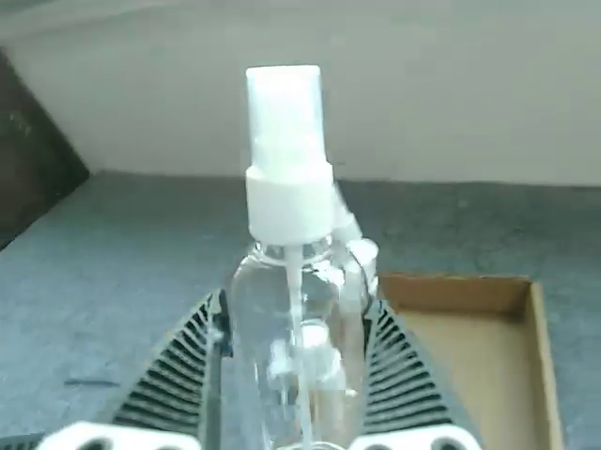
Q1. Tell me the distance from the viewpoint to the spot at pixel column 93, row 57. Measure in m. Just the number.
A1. 0.548

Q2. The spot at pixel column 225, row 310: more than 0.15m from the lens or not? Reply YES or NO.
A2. NO

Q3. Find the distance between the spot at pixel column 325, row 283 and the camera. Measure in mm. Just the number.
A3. 107

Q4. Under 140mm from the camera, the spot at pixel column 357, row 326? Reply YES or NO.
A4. YES

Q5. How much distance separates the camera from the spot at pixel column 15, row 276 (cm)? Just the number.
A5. 55.3

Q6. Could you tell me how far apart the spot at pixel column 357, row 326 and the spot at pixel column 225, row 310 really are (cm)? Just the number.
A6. 3.6

